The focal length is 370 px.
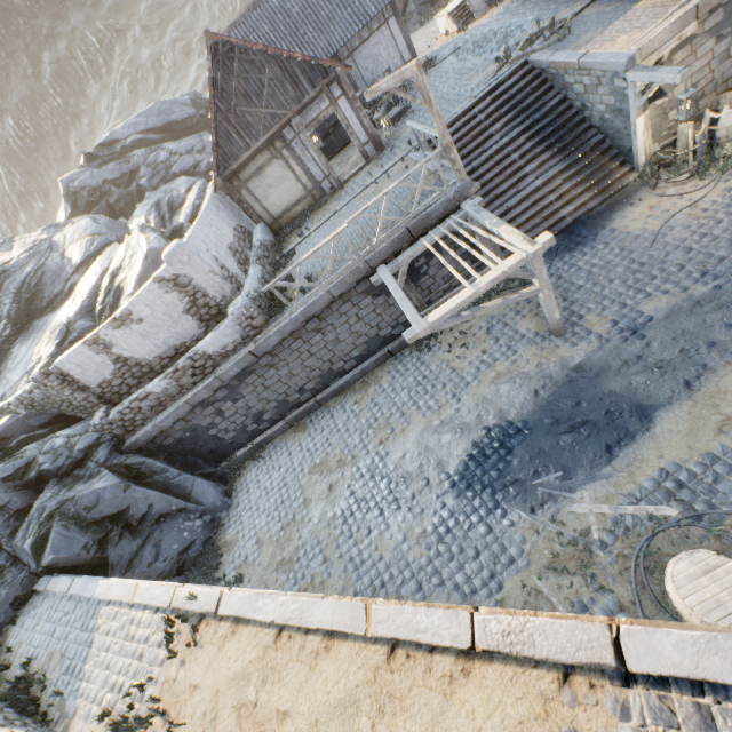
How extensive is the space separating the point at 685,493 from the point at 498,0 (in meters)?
21.2

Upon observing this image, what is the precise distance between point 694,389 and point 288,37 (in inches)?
775

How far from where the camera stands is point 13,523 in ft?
34.6

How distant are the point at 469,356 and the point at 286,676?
8.39 m

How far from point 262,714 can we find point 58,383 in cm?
1153

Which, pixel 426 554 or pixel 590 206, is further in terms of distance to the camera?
pixel 590 206

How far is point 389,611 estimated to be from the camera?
15.8ft

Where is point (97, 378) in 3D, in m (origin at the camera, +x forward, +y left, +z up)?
(12.12, 8.89, -0.40)

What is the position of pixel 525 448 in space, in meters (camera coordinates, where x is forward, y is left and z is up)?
(8.42, -3.67, -1.91)

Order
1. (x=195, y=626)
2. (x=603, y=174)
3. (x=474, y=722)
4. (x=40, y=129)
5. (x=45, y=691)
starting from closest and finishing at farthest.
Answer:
(x=474, y=722) < (x=195, y=626) < (x=45, y=691) < (x=603, y=174) < (x=40, y=129)

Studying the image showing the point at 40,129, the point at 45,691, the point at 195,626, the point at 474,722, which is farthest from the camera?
the point at 40,129

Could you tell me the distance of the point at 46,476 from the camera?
11523 mm

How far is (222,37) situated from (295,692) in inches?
608

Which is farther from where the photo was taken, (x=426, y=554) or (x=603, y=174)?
(x=603, y=174)

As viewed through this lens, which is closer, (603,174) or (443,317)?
(443,317)

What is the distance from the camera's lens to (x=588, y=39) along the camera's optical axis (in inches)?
414

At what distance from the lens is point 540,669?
150 inches

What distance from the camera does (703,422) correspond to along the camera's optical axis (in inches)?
271

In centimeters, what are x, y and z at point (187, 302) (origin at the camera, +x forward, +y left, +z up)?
(1129, 552, 196)

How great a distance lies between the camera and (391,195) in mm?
11938

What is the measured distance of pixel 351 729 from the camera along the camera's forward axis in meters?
4.45

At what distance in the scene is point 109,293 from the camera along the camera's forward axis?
15797mm

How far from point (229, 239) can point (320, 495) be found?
9280 mm
